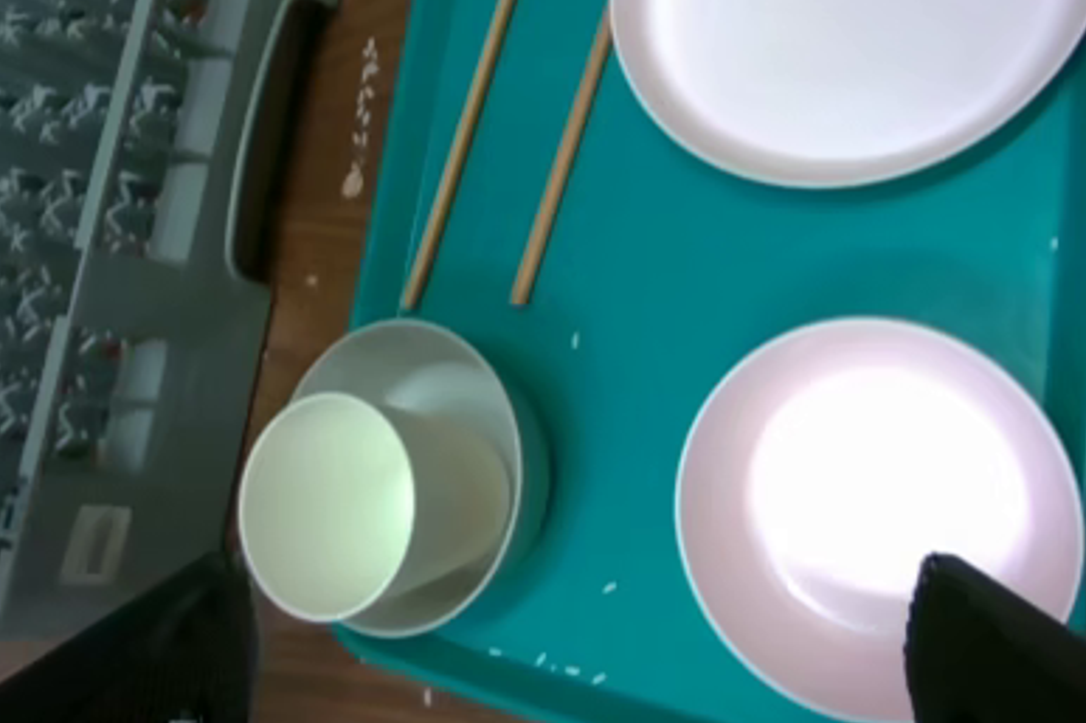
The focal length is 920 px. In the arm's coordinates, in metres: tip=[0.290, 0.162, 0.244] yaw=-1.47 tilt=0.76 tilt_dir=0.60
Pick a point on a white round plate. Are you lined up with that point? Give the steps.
White round plate: pixel (876, 457)
Going straight down, the gripper lands at: (877, 512)
Error right in the image ≈ 0.001 m
Error up in the image ≈ 0.018 m
Image right, in the arm's axes = (cos(yaw), sin(yaw)) = (cos(-1.47), sin(-1.47)) = (0.101, -0.995)
Image up, in the arm's axes = (-sin(yaw), cos(yaw)) = (0.995, 0.101)
Move = error right × image right + error up × image up = 0.001 × (0.101, -0.995) + 0.018 × (0.995, 0.101) = (0.018, 0.001) m
Target = tip + move = (0.290, 0.162) + (0.018, 0.001) = (0.308, 0.163) m
Length of the move = √(0.018² + 0.001²) = 0.018 m
Lined up (within 0.02 m)? 0.018 < 0.02, so yes
